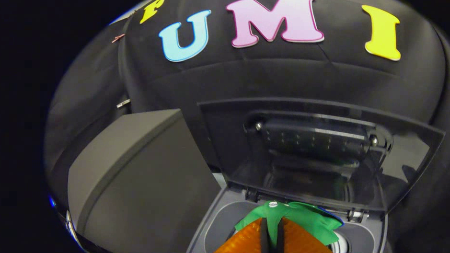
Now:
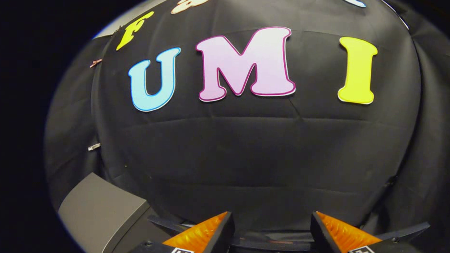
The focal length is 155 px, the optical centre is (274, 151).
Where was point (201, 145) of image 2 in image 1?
[234, 86]
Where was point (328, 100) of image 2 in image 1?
[356, 49]
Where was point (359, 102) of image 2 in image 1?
[386, 56]
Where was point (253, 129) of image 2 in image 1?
[285, 70]
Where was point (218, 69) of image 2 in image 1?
[249, 22]
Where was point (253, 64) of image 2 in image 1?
[283, 17]
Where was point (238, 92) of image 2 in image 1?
[270, 38]
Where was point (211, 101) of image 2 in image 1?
[243, 47]
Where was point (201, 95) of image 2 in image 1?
[234, 42]
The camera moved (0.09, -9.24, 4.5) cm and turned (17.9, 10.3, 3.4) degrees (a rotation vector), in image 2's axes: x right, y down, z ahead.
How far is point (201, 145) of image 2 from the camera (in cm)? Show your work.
In image 1: (234, 86)
Lens distortion: too large to triangulate
Depth: about 61.0 cm
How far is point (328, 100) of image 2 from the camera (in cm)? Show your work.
In image 1: (356, 49)
Lens distortion: too large to triangulate
Depth: about 52.3 cm
